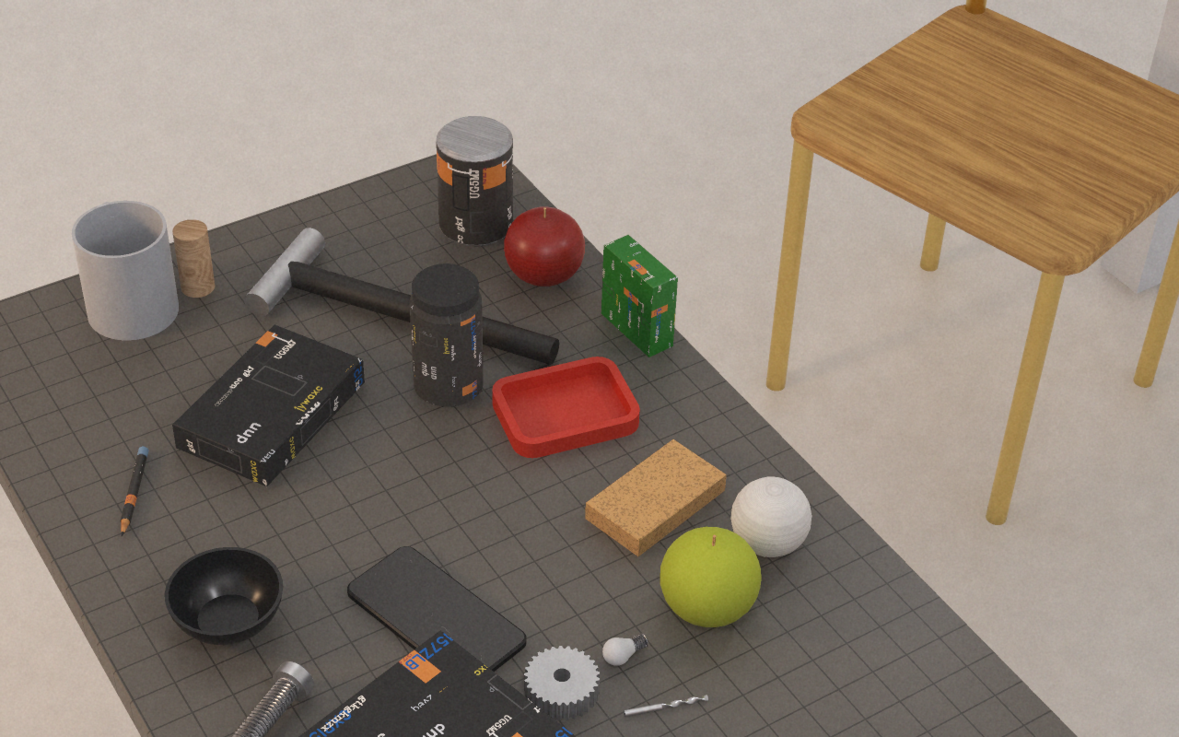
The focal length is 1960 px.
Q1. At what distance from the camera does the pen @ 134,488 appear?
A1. ~1.67 m

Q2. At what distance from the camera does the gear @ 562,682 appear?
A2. ~1.51 m

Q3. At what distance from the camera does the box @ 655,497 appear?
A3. ~1.66 m

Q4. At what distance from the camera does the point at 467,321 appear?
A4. ~1.70 m

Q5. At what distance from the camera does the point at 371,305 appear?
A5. ~1.84 m

